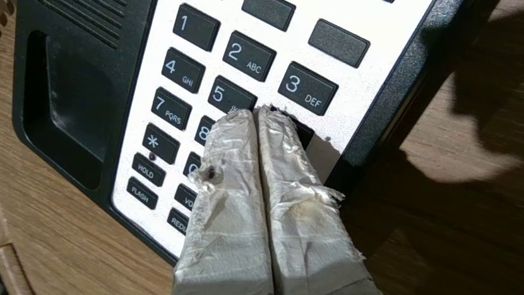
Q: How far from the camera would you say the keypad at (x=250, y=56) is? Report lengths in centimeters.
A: 12.1cm or so.
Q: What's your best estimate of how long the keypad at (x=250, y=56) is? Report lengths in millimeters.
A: Somewhere around 15mm.
